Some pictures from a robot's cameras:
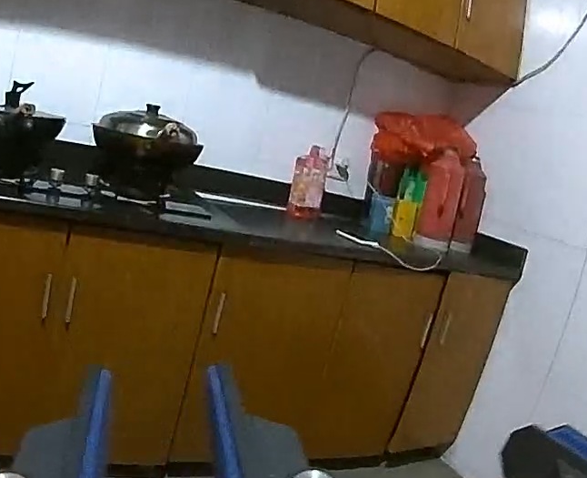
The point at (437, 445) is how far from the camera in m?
2.0
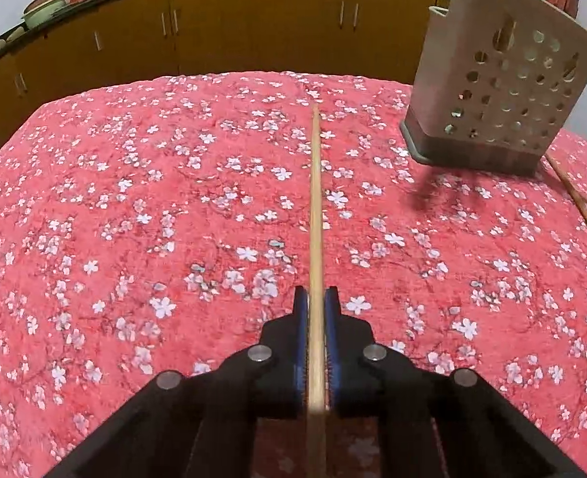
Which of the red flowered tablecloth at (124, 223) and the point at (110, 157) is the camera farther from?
point at (110, 157)
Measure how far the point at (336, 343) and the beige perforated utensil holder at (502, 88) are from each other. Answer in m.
0.2
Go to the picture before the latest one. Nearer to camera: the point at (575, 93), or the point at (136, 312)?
point at (136, 312)
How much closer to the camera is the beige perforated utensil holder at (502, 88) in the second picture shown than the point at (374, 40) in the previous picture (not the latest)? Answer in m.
1.9
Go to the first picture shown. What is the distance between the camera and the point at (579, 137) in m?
1.8
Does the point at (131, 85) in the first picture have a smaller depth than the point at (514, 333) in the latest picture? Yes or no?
No.
